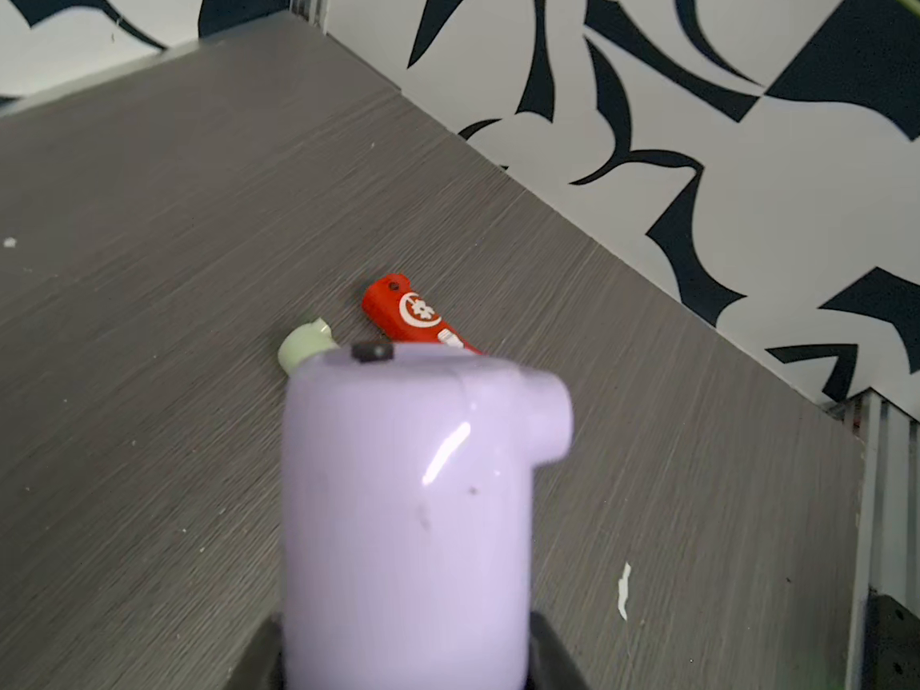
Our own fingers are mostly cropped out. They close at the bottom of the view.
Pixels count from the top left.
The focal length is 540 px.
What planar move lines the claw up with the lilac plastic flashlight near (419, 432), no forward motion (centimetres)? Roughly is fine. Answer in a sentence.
The offset is 0 cm to the right and 5 cm up.
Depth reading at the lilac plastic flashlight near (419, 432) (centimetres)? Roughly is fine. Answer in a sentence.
Its depth is about 6 cm.
